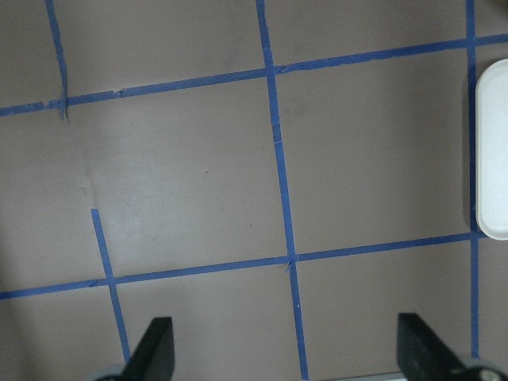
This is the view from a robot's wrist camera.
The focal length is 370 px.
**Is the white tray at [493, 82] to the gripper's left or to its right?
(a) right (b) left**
a

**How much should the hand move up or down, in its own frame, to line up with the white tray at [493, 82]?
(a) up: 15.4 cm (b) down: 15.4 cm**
a

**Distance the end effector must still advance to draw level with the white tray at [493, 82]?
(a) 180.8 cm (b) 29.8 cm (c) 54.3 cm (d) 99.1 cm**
b

